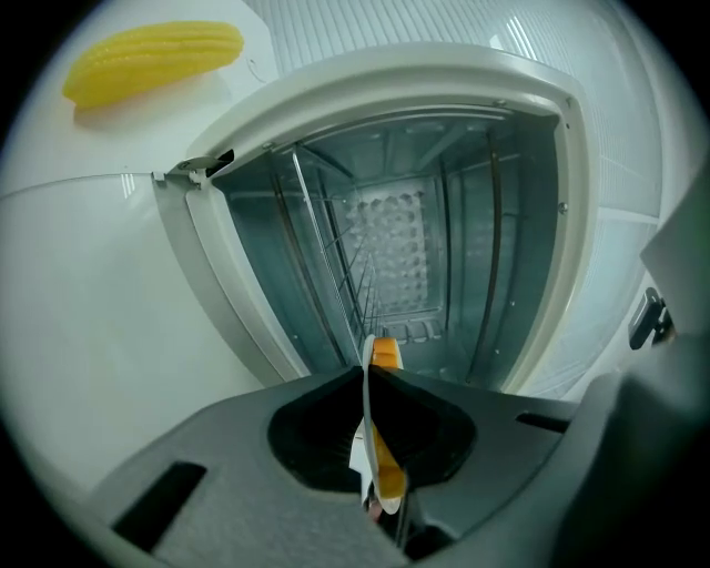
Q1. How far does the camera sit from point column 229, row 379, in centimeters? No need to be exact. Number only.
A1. 10

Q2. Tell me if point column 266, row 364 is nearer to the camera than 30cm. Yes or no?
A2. yes

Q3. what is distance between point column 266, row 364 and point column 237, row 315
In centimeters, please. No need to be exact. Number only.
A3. 6

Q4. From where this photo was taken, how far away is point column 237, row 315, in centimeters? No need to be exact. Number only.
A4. 12

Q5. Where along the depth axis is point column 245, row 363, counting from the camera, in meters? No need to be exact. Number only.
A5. 0.12

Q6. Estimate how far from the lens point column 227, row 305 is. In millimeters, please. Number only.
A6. 115

